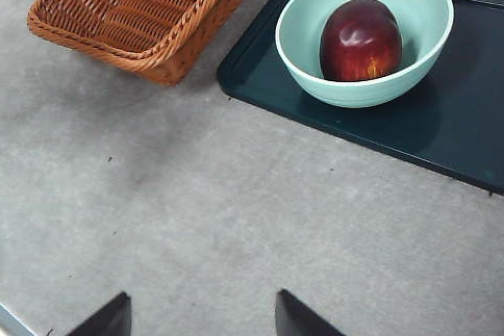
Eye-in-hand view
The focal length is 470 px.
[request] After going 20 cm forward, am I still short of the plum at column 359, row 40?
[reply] yep
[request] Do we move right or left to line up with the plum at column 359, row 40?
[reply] Right, as far as I can tell.
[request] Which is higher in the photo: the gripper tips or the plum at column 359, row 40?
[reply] The plum at column 359, row 40 is higher in the photo.
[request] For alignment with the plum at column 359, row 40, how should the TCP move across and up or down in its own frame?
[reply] Shift 11.0 cm to the right and 5.4 cm up.
